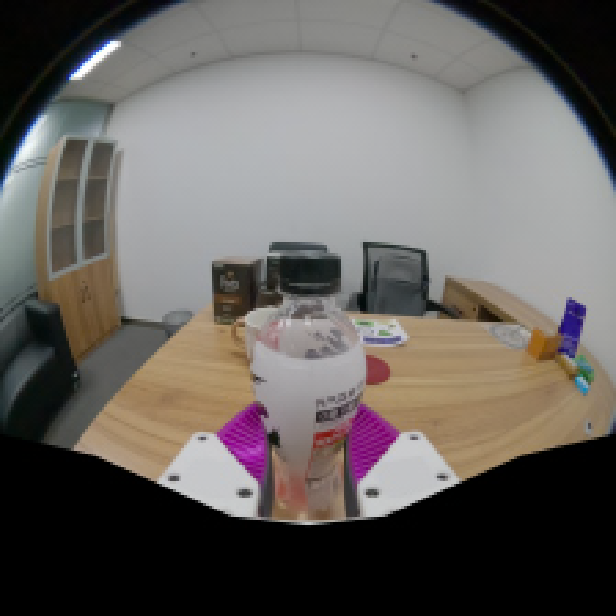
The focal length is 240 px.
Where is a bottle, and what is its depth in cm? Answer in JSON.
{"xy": [309, 358], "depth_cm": 9.0}
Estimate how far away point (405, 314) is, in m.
1.209
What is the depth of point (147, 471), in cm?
17.1
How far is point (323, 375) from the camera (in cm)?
9.0
